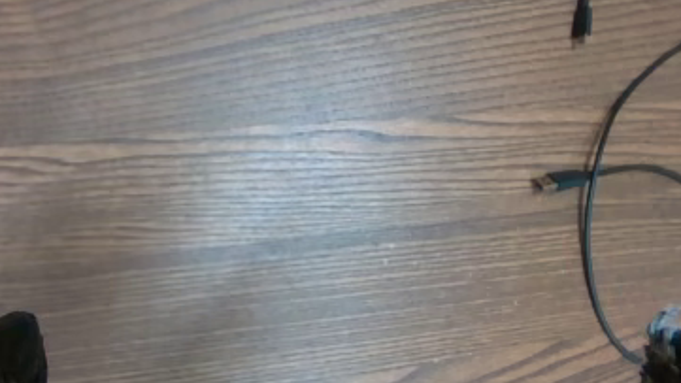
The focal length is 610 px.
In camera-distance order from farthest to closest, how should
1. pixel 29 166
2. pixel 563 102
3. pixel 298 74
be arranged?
pixel 563 102
pixel 298 74
pixel 29 166

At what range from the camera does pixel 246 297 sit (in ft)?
1.27

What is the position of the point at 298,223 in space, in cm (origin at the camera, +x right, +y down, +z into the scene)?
(-2.6, 2.0, 39.8)

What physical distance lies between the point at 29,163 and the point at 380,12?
244mm

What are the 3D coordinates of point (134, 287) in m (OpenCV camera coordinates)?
(-0.122, 0.056, 0.374)

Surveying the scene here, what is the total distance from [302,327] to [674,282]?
282 millimetres

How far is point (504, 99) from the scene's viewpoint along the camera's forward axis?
438 millimetres

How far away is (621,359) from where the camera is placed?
1.462ft

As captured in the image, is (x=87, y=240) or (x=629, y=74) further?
(x=629, y=74)

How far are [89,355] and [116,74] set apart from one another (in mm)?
167

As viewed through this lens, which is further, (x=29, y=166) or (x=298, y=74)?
(x=298, y=74)

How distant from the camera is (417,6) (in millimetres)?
427

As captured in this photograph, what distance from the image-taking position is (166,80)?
385mm

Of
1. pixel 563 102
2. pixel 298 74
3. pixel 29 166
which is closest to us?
pixel 29 166

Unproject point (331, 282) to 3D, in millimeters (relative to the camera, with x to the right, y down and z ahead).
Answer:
(-6, 57, 401)

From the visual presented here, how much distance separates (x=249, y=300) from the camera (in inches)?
15.30

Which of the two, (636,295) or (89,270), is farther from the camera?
(636,295)

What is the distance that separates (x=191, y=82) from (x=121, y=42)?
0.05m

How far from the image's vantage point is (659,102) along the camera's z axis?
18.43 inches

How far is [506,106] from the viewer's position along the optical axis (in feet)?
1.44

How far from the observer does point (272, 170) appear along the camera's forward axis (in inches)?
15.61

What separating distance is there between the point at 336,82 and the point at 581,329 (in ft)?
0.81

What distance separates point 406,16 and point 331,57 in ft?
0.21
